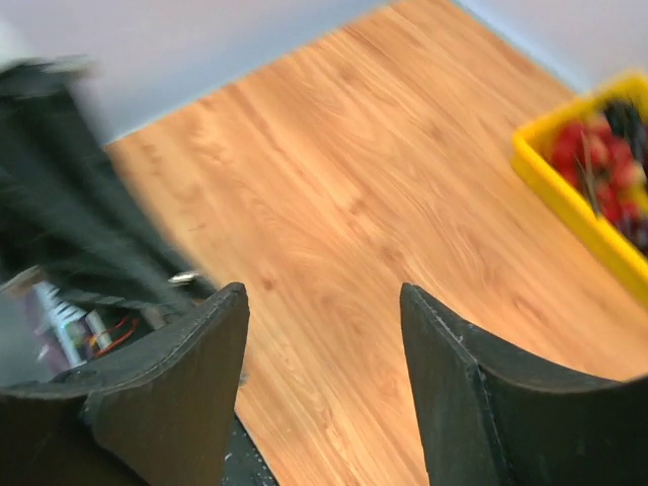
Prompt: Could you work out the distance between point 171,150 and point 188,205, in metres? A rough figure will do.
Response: Approx. 0.11 m

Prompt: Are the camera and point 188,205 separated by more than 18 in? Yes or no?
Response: Yes

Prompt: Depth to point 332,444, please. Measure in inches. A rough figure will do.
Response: Approx. 19 in

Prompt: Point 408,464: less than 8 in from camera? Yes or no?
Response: No

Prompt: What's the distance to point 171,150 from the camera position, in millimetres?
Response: Approx. 672 mm

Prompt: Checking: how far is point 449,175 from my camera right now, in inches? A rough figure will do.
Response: Approx. 25 in

